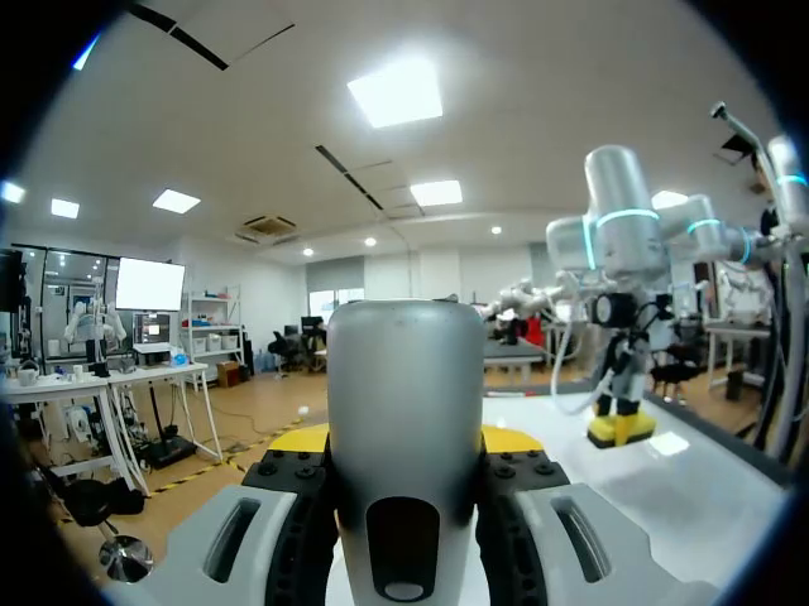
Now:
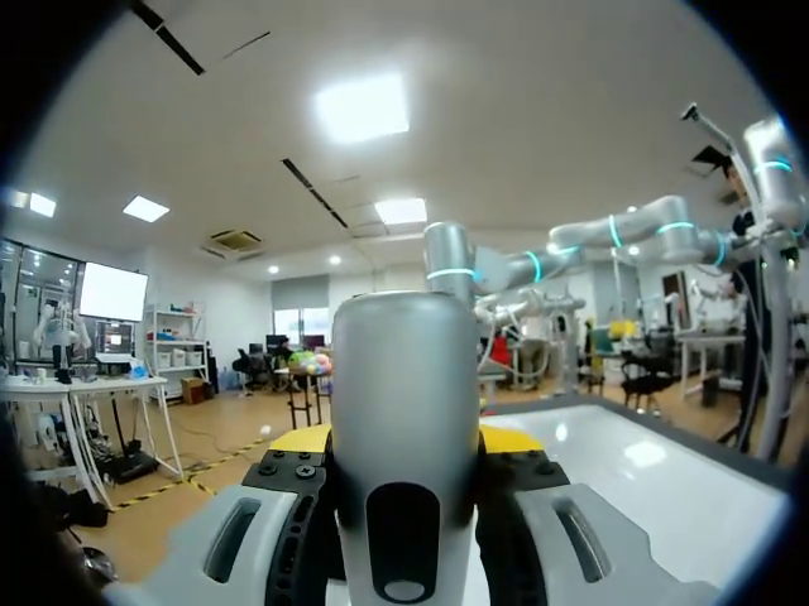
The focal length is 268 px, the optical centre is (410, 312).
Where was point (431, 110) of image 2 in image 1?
[463, 95]
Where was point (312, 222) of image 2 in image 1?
[347, 206]
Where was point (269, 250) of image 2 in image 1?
[304, 234]
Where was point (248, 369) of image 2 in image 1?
[284, 351]
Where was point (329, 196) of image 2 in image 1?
[363, 180]
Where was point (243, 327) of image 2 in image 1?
[278, 309]
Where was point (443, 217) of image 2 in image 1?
[479, 198]
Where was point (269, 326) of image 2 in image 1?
[305, 307]
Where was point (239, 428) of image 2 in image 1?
[276, 409]
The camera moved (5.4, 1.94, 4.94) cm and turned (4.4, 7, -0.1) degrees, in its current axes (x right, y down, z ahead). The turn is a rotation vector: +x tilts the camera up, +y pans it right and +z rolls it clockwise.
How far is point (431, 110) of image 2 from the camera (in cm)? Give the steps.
Match in image 1: (463, 95)
Lens distortion: too large to triangulate
Estimated depth ≈ 163.0 cm
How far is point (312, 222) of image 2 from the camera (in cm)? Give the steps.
Match in image 1: (347, 206)
Lens distortion: too large to triangulate
Estimated depth ≈ 340.2 cm
